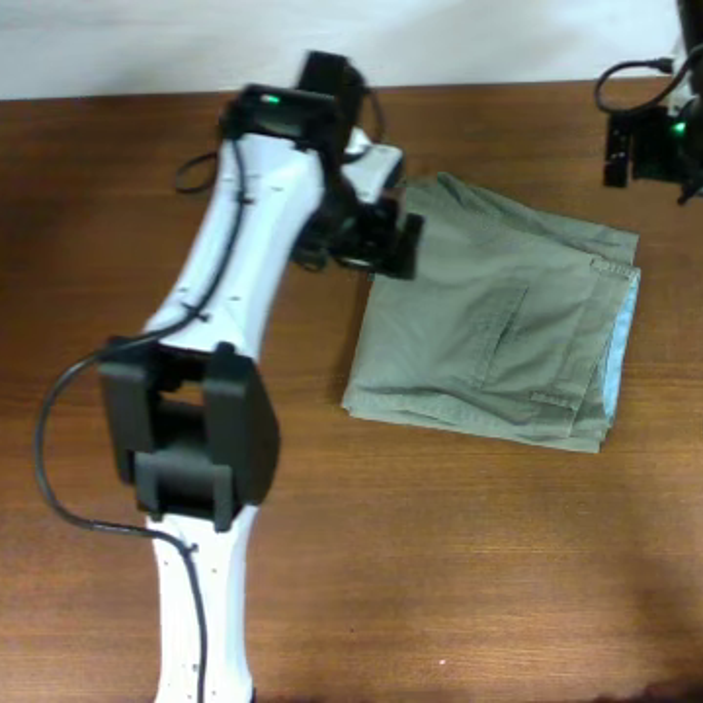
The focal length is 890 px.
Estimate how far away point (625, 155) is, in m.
0.78
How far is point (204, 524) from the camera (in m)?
0.59
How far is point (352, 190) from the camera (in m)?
0.77
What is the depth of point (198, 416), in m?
0.59
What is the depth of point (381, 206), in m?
0.82
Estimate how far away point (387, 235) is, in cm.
80.5
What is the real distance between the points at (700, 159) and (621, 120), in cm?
9.3
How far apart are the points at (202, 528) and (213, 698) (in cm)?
14.8
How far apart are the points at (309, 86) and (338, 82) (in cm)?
2.4
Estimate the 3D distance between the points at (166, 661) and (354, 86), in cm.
47.6
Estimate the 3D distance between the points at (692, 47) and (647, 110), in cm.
8.6
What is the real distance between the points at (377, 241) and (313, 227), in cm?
6.3
